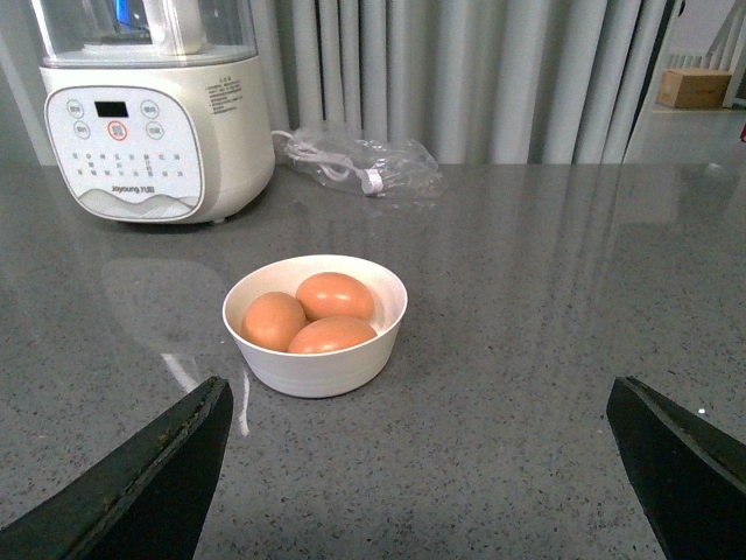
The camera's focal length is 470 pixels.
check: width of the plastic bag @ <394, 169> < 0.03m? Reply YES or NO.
NO
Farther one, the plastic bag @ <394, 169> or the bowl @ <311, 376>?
plastic bag
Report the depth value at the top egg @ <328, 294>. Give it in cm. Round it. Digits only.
31
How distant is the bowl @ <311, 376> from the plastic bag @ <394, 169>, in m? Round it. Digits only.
0.39
